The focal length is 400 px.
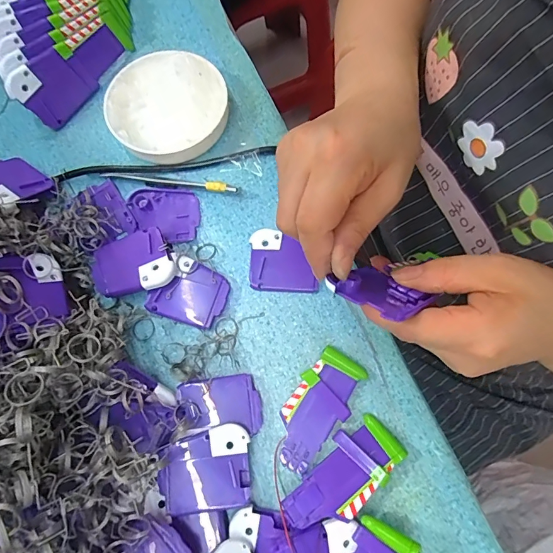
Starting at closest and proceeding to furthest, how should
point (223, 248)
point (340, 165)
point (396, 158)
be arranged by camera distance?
point (340, 165), point (396, 158), point (223, 248)

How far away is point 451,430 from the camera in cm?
43.9

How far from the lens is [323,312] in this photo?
323mm

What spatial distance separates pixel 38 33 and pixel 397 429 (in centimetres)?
45.1

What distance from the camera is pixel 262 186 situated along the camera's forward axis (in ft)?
1.158

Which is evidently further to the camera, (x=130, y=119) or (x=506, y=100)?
(x=130, y=119)

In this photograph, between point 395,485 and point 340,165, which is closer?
point 340,165

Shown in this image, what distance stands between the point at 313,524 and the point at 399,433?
8.8 centimetres

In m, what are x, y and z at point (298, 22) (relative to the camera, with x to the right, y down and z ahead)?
(0.071, -0.801, 1.258)

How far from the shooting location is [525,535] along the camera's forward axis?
0.563 metres

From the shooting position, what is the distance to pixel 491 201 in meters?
0.265

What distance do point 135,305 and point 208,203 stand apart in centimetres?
10.7

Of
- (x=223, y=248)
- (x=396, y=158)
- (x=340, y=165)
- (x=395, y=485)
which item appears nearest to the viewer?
(x=340, y=165)

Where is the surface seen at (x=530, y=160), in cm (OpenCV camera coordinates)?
(14.8, -6.7, 23.3)

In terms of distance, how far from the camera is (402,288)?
23.7 cm

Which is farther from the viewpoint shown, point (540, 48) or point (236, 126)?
point (236, 126)

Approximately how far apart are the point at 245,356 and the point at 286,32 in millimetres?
1275

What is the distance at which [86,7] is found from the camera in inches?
14.67

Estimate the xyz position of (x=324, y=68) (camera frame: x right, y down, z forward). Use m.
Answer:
(0.117, -0.514, 0.983)

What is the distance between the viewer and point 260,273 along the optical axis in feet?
1.070

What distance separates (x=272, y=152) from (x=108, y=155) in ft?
0.497

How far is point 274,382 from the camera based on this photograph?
0.310 metres

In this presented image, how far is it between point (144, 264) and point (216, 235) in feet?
0.213
